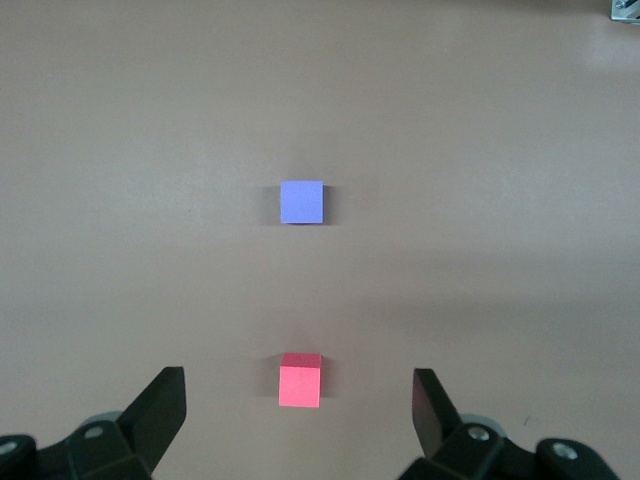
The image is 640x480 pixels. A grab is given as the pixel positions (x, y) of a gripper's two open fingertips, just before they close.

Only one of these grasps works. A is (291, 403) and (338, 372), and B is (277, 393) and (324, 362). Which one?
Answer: B

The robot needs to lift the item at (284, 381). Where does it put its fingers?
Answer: [[275, 377], [325, 379]]

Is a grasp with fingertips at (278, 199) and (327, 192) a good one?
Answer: Yes

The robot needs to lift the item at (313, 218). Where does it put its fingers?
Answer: [[276, 203], [329, 203]]

